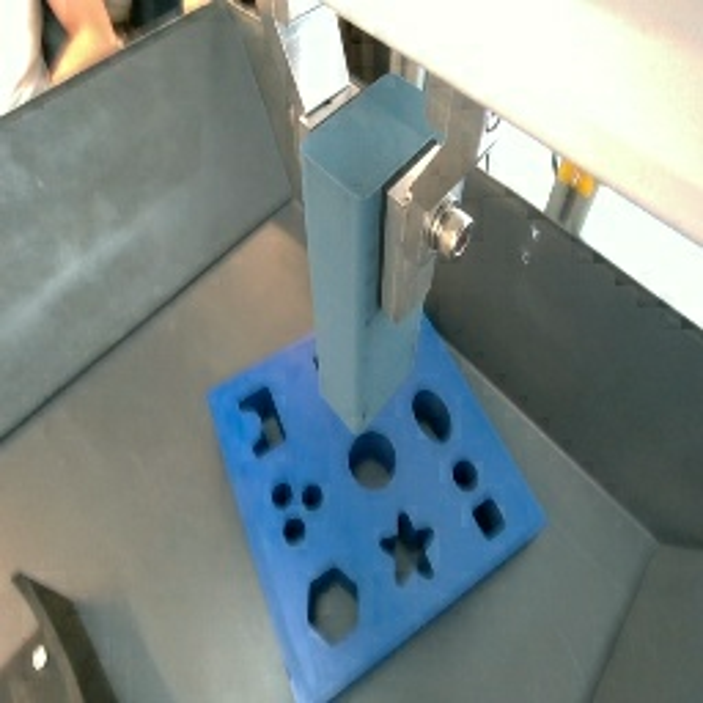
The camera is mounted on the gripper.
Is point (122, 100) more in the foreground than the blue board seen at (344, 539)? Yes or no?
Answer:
no
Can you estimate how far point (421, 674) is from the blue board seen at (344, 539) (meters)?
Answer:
Roughly 0.107 m in a straight line.
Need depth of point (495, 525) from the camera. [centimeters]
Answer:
The camera is 36.9 cm from point (495, 525).
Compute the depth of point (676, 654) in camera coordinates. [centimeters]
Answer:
32.1 cm.
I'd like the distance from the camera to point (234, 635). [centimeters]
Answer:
Roughly 37.0 cm.
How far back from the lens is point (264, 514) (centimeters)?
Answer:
Maybe 36.4 cm.
